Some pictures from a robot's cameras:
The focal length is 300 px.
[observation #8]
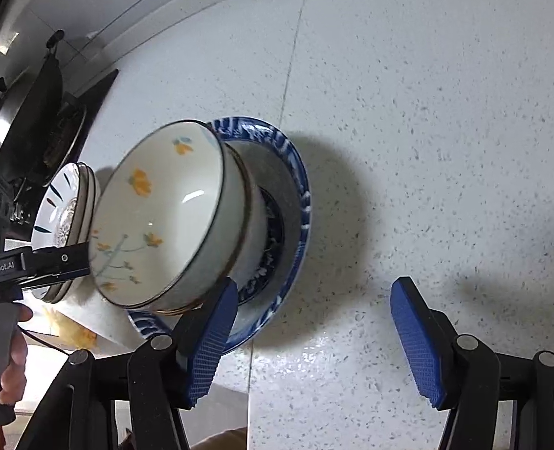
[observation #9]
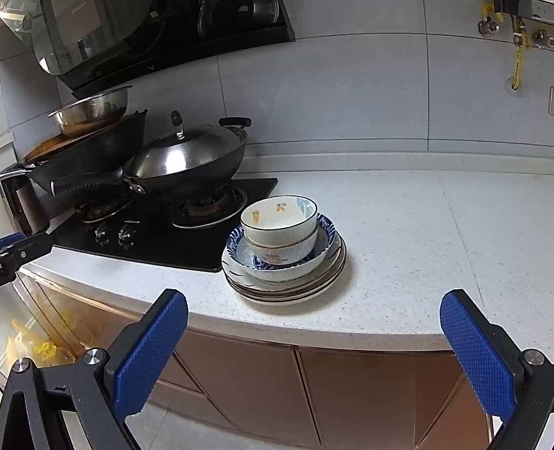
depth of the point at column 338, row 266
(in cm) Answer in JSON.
{"estimate_cm": 41.7}
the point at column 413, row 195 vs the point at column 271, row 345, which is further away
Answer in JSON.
{"estimate": "point at column 413, row 195"}
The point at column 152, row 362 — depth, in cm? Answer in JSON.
{"estimate_cm": 8.2}
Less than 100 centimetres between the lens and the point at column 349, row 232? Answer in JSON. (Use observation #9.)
{"estimate": true}
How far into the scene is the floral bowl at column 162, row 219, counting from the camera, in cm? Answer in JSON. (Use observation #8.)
{"estimate_cm": 20.0}
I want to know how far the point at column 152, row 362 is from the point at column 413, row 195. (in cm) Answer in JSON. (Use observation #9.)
{"estimate_cm": 65.2}
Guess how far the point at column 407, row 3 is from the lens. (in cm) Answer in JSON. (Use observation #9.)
{"estimate_cm": 52.3}
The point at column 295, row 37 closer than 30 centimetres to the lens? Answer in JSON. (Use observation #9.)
{"estimate": false}
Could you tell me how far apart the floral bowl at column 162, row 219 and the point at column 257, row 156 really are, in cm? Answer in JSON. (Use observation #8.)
{"estimate_cm": 8.0}
